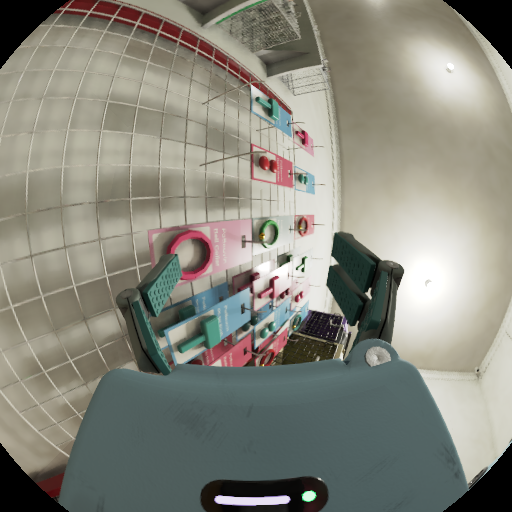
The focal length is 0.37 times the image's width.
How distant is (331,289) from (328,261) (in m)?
2.15

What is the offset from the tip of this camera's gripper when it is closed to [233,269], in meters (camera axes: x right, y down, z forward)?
(-0.076, 0.039, 0.515)

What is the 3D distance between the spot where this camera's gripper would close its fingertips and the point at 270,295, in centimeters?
36.3

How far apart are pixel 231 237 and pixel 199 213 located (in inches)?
8.65

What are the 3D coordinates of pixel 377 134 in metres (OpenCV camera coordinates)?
(1.434, -1.434, 1.610)

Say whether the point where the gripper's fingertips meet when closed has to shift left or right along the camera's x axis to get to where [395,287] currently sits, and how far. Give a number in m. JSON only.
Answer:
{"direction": "right", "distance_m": 0.064}

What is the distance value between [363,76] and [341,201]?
1849mm

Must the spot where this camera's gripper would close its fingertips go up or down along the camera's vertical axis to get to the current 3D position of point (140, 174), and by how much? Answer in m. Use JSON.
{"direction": "up", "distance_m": 0.179}

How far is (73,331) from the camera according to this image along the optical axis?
22.7cm

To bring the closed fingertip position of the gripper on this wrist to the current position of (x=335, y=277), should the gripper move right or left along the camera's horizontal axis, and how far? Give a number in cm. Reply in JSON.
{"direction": "right", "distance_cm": 5.6}

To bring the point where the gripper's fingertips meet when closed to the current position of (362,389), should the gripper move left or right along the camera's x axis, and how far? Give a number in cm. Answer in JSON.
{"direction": "right", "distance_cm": 2.2}

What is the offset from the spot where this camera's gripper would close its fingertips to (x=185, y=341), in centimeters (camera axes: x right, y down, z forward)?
(-10.9, 12.6, 13.2)

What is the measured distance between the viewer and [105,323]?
0.29 metres

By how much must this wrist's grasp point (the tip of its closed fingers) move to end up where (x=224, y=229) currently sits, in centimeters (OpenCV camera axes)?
(-5.0, -4.9, 17.1)

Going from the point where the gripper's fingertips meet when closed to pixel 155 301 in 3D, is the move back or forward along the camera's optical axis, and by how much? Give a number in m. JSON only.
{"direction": "back", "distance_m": 0.035}

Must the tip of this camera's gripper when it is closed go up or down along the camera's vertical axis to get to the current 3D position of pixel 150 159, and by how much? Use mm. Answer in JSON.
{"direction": "up", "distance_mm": 218}

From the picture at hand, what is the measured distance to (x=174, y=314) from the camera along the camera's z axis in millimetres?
314

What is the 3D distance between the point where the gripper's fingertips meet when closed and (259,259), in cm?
65.3

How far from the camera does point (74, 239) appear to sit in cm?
23.1

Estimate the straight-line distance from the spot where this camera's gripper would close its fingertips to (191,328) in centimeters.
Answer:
20.8
